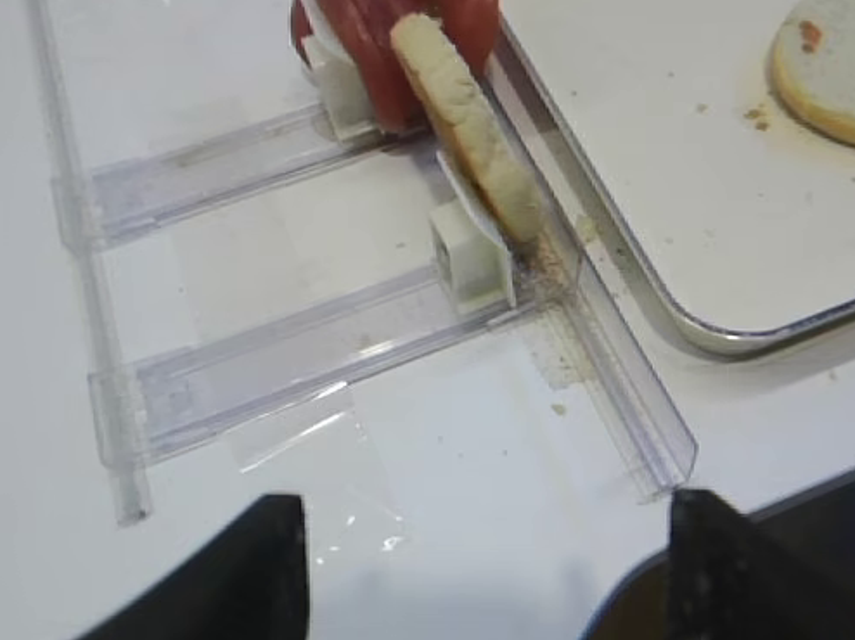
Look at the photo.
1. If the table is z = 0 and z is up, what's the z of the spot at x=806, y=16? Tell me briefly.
It's 1.8 cm up.
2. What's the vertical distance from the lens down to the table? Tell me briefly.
The camera is at 26.9 cm.
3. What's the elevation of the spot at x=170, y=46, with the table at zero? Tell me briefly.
It's 0.0 cm up.
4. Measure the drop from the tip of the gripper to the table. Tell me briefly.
The tips are 15.0 cm up.
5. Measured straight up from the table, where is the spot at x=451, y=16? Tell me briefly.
Its height is 5.0 cm.
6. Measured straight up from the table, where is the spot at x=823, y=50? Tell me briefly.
It's 1.8 cm up.
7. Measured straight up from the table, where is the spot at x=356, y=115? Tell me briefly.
Its height is 1.7 cm.
